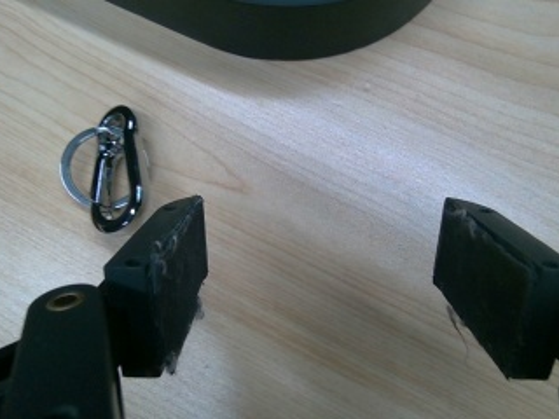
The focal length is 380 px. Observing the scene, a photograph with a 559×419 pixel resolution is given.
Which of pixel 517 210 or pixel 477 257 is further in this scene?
pixel 517 210

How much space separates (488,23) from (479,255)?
116 mm

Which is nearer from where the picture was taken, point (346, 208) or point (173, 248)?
point (173, 248)

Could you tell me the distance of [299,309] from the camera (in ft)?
0.419

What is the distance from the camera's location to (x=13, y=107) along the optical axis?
0.485ft

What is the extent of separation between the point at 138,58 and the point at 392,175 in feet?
0.355

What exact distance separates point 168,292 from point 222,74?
100mm

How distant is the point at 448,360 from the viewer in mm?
122

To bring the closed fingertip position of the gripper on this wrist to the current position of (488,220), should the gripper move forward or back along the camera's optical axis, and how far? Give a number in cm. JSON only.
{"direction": "back", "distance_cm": 3.0}

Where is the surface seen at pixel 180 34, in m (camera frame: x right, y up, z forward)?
(-0.039, 0.070, 0.152)

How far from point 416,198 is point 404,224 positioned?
0.011 metres

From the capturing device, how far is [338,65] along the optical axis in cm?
14.7

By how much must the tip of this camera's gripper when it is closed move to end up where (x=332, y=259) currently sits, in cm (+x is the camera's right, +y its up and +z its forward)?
(0.6, -1.1, 1.9)

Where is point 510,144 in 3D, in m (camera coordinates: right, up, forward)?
(0.086, 0.024, 0.137)

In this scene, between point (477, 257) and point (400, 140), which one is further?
point (400, 140)

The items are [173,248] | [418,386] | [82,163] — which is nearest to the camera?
[173,248]

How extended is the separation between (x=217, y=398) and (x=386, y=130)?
110mm

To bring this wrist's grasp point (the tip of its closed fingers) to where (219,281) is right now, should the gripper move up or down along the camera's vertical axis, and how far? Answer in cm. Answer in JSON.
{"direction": "down", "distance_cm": 1.8}

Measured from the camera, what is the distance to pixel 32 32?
15.5cm

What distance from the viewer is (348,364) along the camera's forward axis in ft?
0.405

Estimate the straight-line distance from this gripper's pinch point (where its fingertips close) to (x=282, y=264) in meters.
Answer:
0.026

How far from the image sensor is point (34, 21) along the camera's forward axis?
0.512ft

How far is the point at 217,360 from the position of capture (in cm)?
12.5

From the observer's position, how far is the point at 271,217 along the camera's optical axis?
0.135 metres

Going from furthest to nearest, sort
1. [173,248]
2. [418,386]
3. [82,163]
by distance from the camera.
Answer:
[82,163] → [418,386] → [173,248]

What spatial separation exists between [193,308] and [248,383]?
0.158 feet

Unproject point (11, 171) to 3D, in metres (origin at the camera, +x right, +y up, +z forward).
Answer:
(-0.099, 0.014, 0.142)
